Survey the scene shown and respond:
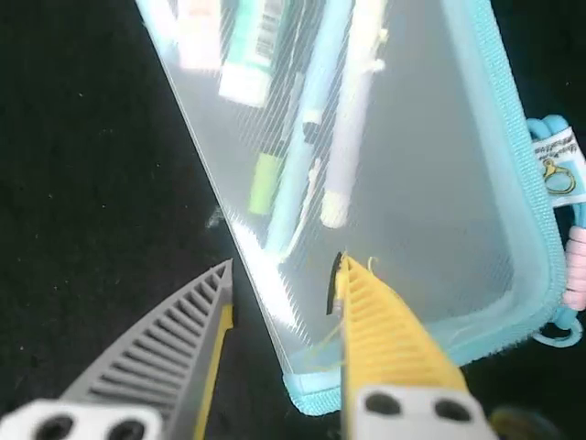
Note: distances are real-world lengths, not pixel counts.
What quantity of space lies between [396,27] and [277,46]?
0.050 metres

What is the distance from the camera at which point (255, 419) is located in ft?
0.636

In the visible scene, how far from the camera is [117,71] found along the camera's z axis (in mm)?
179

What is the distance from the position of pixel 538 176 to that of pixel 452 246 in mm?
44

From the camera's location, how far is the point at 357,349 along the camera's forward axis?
98mm

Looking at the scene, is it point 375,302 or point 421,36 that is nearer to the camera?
point 375,302

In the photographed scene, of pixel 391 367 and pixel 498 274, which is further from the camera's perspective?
pixel 498 274

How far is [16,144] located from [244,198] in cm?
10.3

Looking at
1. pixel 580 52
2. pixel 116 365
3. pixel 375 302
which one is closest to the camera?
pixel 116 365

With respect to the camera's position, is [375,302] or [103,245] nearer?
[375,302]

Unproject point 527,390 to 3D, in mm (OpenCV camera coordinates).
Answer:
(113, 81, 192)

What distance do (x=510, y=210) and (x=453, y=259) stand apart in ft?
0.105

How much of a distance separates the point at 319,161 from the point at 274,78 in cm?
4.0

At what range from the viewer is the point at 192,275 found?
0.188m

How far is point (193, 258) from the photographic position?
0.187m

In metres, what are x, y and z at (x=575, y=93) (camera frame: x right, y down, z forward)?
(0.123, -0.051, 0.175)

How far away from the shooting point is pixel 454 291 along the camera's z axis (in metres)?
0.186

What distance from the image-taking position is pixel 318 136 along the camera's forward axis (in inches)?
7.05

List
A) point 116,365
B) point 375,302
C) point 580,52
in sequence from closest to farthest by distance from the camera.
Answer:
point 116,365 < point 375,302 < point 580,52

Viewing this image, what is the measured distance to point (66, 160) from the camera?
0.184 m

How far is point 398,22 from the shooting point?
0.173 m

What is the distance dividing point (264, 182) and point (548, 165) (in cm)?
12.1

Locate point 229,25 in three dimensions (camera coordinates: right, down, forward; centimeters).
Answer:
(-2.2, -7.9, 17.4)
